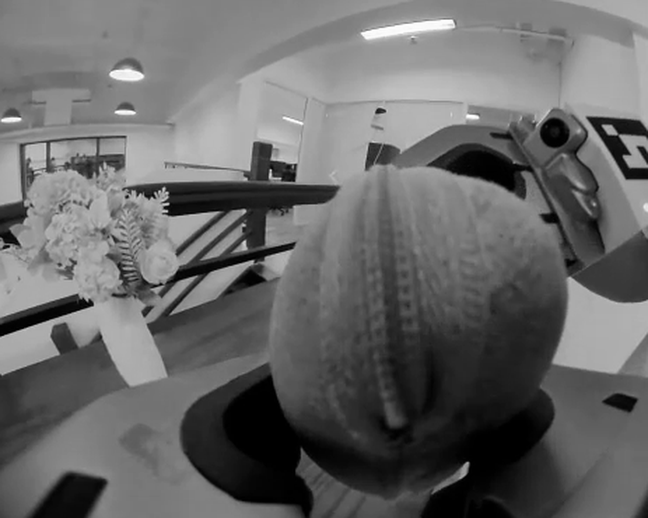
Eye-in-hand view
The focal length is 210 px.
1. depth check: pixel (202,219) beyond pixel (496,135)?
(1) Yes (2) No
(1) Yes
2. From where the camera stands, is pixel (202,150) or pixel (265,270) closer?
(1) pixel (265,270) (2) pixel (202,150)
(1) pixel (265,270)
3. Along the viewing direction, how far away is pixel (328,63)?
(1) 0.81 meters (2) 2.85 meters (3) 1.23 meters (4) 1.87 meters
(2) 2.85 meters
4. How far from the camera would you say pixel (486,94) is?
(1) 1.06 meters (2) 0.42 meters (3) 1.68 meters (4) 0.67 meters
(3) 1.68 meters
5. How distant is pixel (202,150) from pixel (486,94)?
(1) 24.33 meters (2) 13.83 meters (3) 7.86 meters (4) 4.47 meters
(4) 4.47 meters
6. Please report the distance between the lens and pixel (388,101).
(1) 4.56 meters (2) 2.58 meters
(2) 2.58 meters
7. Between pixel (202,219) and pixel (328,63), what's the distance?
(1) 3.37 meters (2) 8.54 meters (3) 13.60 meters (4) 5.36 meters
(1) 3.37 meters
